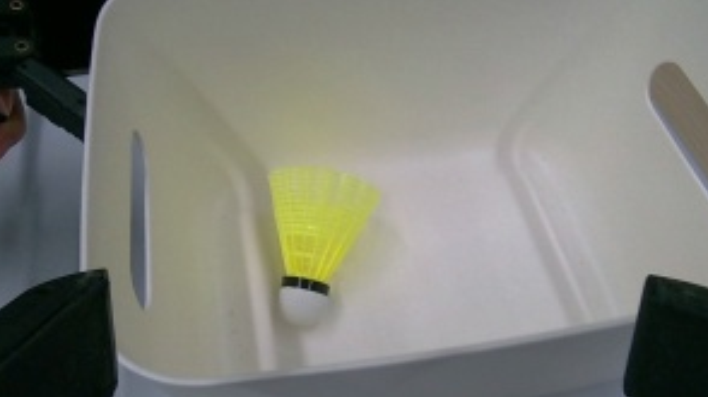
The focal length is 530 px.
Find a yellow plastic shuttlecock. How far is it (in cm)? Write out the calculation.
Location: (323, 198)
Edges: (325, 169), (325, 311)
Span in the image = 311 - 169 = 142 px
Actual span ~ 7.6 cm
Depth = focal length * actual span / span in the image = 530 * 7.6 / 142 = 28.4 cm
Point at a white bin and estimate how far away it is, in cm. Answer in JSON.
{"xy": [446, 75], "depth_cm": 30.6}
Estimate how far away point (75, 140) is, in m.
0.362
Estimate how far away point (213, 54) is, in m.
0.264
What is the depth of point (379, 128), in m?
0.329
